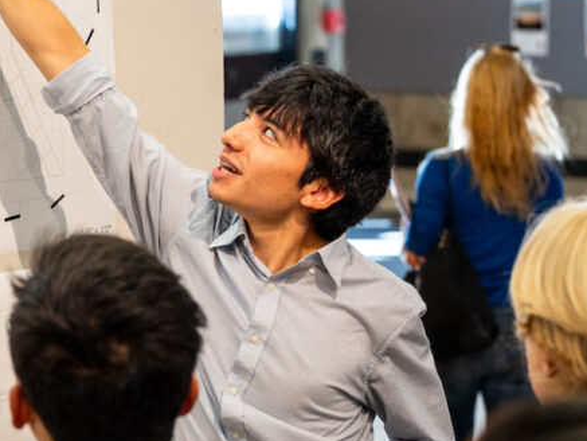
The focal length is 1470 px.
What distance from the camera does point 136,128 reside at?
2296 mm

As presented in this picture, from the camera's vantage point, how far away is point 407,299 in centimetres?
224

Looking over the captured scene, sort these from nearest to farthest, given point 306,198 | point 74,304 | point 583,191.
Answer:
point 74,304
point 306,198
point 583,191

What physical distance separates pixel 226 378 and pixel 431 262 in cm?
203

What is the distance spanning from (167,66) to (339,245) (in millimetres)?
602

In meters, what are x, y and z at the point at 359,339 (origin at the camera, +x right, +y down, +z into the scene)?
(0.10, 0.18, 2.20)

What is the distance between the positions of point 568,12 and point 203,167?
10140 mm

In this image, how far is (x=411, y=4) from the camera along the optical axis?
13097 millimetres

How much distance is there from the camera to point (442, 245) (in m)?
4.16

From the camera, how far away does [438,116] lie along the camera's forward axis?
13.2 metres

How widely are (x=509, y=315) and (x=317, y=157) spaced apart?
2.04 m

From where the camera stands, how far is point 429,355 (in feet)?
7.56

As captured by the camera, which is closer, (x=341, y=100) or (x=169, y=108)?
(x=341, y=100)

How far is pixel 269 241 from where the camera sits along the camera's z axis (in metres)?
2.22

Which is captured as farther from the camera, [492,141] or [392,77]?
[392,77]

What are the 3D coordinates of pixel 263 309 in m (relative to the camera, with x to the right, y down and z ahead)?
(-0.04, 0.13, 2.18)

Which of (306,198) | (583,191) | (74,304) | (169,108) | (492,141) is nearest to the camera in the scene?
(74,304)

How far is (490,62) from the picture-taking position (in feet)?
14.1

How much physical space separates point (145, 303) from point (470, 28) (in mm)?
11687

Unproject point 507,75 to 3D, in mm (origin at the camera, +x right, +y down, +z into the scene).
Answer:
(621, -420, 4260)

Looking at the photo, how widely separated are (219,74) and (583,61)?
10.2m

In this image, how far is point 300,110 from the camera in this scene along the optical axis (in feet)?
7.18

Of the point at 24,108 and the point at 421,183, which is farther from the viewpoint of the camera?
the point at 421,183
